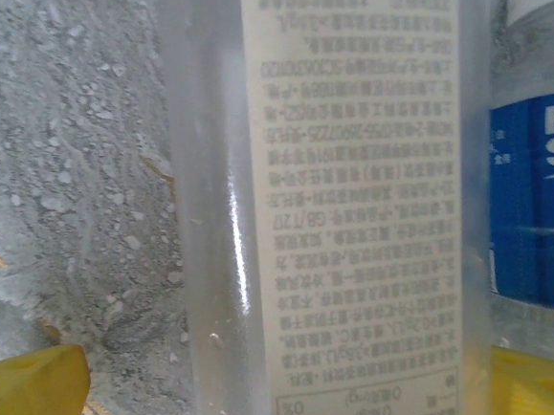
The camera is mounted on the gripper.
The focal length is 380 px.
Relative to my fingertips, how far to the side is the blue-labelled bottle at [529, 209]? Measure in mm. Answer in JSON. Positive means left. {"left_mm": -57}
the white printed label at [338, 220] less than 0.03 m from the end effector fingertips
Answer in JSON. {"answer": false}
